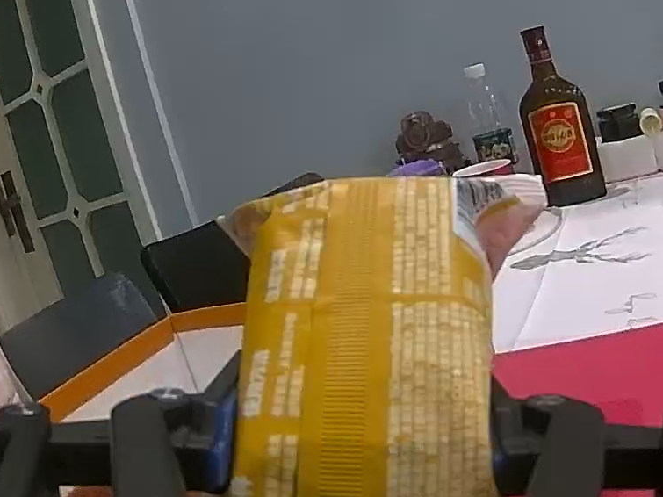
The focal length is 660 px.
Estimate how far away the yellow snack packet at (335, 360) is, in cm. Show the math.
True span ≈ 4.3 cm
Endpoints: (242, 357), (489, 365)
Apparent span = sqrt((489 - 242)^2 + (365 - 357)^2) = 247 px
Depth = focal length * true span / apparent span = 660 * 4.3 / 247 = 11.5 cm
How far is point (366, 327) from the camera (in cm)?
11.1
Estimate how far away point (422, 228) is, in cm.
12.5
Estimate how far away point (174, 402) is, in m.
0.10
